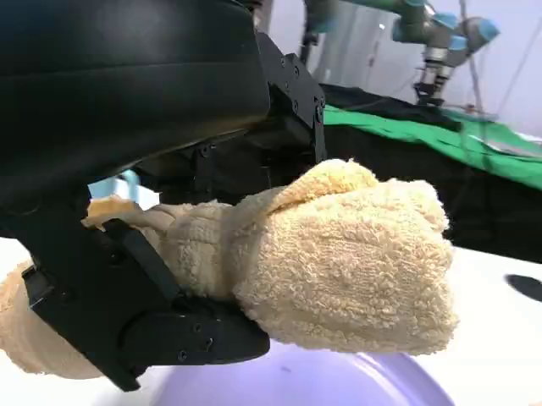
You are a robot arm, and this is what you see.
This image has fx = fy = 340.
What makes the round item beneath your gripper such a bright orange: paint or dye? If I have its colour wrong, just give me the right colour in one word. Purple
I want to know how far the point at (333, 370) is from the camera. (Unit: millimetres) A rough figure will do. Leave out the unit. 254
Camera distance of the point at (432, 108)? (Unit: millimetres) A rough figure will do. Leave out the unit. 1073
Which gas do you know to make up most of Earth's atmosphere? Nitrogen
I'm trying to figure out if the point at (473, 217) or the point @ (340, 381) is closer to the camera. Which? point @ (340, 381)
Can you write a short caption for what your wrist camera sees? A black robotic gripper holds a bunched-up piece of fluffy cloth above a table.
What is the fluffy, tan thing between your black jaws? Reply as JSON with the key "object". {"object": "towel"}
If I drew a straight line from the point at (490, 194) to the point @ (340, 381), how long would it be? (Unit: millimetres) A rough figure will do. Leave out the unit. 622
